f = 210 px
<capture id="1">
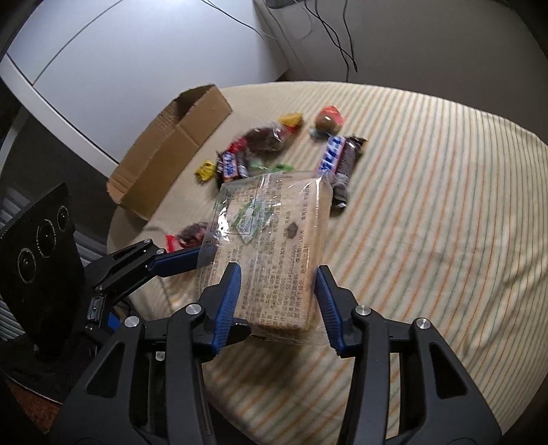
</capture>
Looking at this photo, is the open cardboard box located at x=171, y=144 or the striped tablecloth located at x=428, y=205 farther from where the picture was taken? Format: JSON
{"estimate": "open cardboard box"}

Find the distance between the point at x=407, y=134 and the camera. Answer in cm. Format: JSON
{"estimate_cm": 18.0}

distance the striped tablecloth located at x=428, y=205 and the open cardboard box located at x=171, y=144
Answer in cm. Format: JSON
{"estimate_cm": 33.1}

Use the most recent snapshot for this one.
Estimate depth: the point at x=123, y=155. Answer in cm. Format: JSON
{"estimate_cm": 38.5}

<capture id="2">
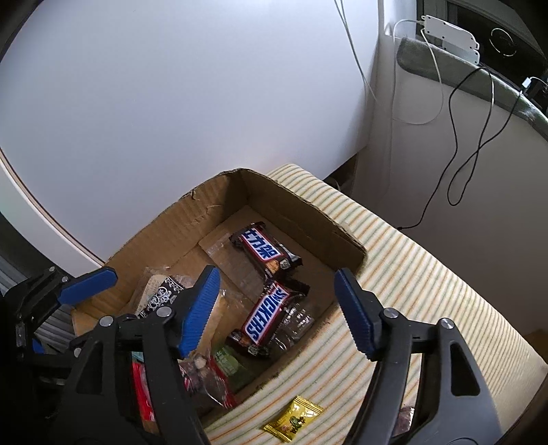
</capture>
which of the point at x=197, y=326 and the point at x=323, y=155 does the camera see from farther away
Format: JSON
{"estimate": "point at x=323, y=155"}

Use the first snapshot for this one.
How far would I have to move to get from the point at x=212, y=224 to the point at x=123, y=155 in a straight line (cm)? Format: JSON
{"estimate_cm": 41.1}

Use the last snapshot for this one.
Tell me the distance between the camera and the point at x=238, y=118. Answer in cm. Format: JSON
{"estimate_cm": 23.6}

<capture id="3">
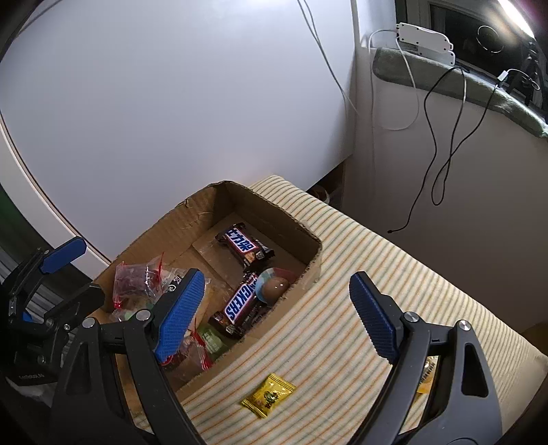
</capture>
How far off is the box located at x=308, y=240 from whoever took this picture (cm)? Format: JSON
{"estimate_cm": 19.8}

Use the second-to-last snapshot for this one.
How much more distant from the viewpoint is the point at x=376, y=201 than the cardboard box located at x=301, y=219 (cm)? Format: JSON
{"estimate_cm": 41.3}

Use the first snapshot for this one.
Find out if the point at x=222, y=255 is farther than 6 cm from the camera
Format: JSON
{"estimate": true}

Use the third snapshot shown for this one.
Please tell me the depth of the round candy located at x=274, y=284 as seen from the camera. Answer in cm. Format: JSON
{"estimate_cm": 19.4}

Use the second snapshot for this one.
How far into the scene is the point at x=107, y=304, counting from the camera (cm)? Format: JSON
{"estimate_cm": 17.0}

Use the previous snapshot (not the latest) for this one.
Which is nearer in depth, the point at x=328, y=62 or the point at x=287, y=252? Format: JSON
{"estimate": "point at x=287, y=252"}

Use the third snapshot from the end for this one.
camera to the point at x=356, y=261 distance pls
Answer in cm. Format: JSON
{"estimate_cm": 15.2}

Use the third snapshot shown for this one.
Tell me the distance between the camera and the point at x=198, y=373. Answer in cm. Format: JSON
{"estimate_cm": 12.7}

